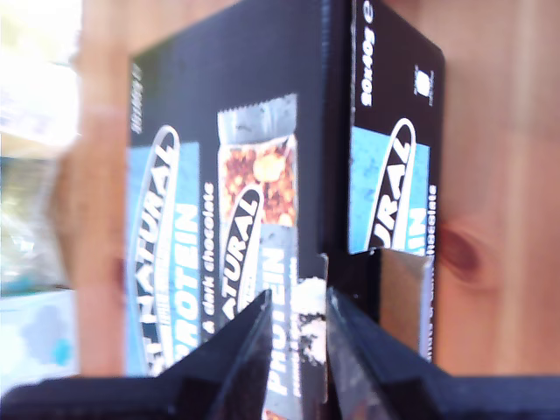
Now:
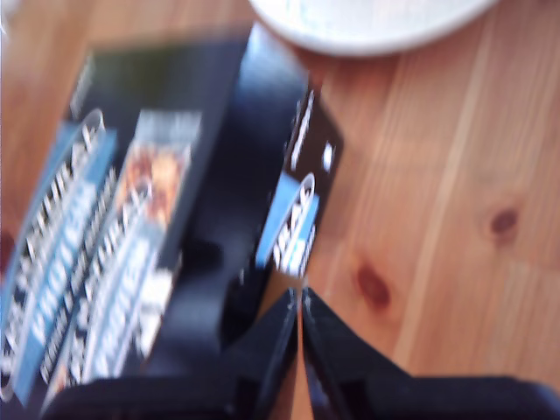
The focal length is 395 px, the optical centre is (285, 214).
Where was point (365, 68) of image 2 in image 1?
out of view
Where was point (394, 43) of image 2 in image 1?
out of view
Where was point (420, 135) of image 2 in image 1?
[480, 43]
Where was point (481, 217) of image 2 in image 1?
out of view
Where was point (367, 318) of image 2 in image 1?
[454, 289]
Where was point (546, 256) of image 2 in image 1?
out of view
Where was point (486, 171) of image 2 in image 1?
out of view
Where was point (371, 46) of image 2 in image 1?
out of view
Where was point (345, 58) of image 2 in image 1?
out of view
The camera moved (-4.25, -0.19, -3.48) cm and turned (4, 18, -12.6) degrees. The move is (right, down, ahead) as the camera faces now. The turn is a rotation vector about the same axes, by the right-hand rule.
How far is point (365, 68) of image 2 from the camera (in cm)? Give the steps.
In image 1: out of view, so can't triangulate
Depth ≈ 27.6 cm
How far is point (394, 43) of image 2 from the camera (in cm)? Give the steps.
In image 1: out of view, so can't triangulate
Depth ≈ 23.2 cm
